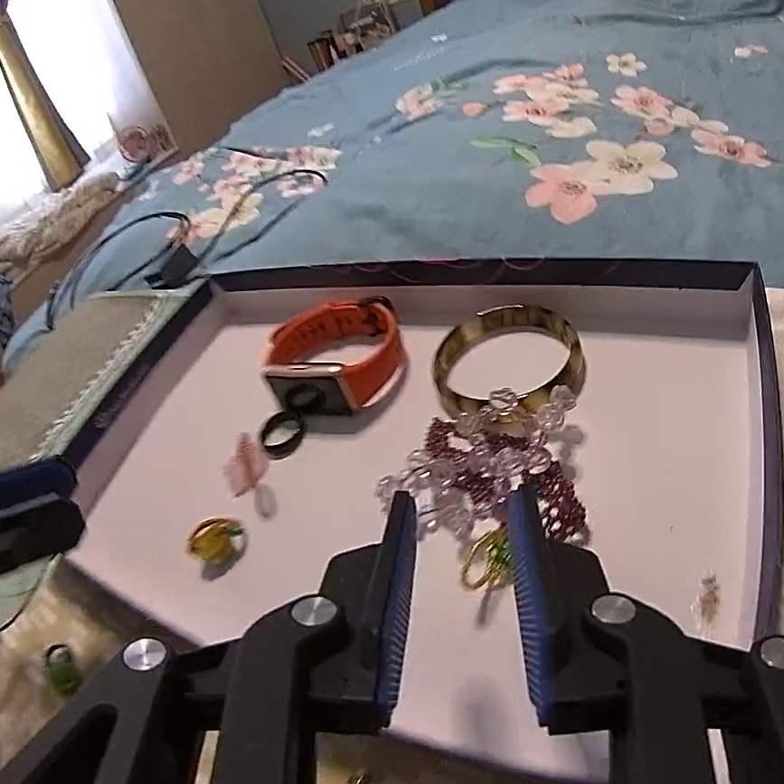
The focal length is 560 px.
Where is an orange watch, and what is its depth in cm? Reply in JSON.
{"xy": [307, 387], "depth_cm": 22.7}
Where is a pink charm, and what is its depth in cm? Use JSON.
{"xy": [247, 465], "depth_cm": 22.0}
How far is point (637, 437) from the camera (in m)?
0.189
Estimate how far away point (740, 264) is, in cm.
19.6
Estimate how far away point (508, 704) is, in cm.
13.5
